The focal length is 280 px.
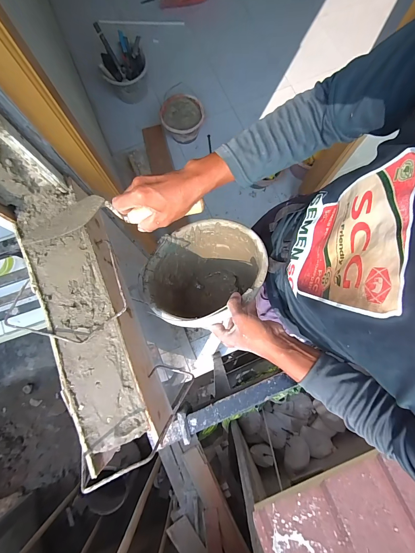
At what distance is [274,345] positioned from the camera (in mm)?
416

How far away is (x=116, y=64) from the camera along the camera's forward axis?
159.4cm

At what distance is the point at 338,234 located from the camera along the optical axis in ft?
1.02

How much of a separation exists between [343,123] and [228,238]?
329mm

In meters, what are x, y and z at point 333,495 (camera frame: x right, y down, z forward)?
(0.521, 0.903, 1.137)

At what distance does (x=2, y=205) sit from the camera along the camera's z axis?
46.1 centimetres

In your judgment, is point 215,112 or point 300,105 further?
point 215,112

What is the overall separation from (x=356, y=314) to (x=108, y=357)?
0.36 meters

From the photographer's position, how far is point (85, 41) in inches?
60.51

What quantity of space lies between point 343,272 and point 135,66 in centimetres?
184.3

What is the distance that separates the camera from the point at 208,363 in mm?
1441

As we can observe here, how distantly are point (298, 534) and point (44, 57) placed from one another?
8.237 ft

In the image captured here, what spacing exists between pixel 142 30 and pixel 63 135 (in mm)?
1905

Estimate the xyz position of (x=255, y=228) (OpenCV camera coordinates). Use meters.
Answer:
(0.173, -0.171, 0.989)

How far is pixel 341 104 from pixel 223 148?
16.1 centimetres

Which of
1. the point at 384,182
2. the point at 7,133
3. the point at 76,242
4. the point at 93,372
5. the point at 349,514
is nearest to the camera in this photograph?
the point at 384,182

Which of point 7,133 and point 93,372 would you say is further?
point 93,372

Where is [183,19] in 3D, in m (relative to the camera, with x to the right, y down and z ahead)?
(-0.160, -1.691, 1.816)

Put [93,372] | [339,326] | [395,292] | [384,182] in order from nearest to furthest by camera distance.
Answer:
[395,292], [384,182], [339,326], [93,372]

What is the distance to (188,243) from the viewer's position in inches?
25.78

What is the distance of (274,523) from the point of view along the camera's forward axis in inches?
43.43

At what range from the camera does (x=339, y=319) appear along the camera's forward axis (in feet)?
0.94

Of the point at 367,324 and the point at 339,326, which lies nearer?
the point at 367,324
